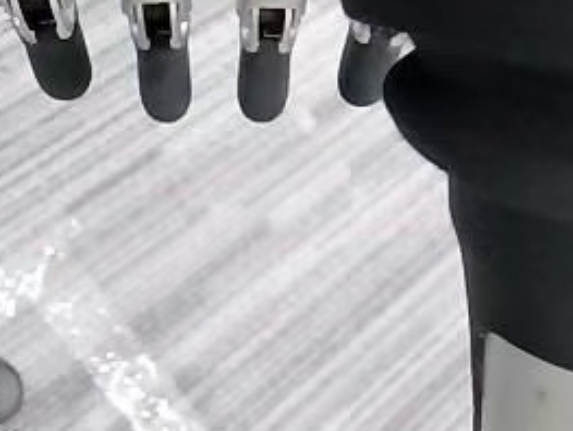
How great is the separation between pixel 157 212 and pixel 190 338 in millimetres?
113

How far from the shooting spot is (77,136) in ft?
1.827

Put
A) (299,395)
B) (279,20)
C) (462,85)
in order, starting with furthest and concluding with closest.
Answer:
(299,395)
(279,20)
(462,85)

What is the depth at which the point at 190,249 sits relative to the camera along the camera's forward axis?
22.43 inches

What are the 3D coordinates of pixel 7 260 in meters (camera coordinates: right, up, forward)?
(-0.228, -0.037, 0.520)

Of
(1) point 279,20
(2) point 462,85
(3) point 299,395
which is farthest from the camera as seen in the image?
(3) point 299,395

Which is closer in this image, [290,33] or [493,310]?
[493,310]

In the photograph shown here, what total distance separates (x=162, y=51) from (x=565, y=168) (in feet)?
0.490

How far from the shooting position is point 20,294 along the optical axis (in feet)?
1.690

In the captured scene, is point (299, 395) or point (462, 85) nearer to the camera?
point (462, 85)

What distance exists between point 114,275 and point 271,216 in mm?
153

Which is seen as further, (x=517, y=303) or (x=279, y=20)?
(x=279, y=20)

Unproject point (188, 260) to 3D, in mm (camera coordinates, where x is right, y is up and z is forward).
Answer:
(-86, -39, 567)

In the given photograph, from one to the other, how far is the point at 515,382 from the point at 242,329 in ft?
1.686

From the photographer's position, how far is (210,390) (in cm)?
55.3

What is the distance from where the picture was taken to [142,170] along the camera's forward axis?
56.8 centimetres

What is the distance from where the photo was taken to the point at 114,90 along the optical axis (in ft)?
1.854

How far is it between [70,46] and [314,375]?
471 mm

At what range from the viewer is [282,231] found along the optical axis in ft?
1.993

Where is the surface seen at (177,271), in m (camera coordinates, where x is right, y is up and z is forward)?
(-0.095, -0.049, 0.561)

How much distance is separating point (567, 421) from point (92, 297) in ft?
1.651

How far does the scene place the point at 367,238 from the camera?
2.110ft

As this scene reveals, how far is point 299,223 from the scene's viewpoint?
0.615m
